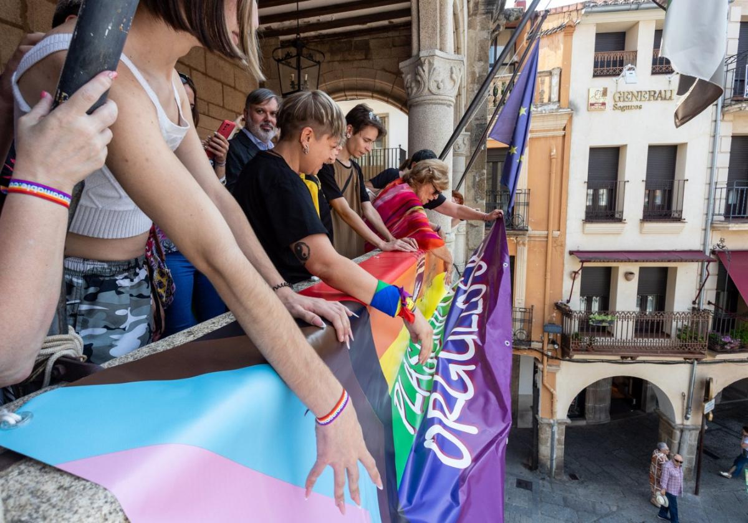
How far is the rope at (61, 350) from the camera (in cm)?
81.9
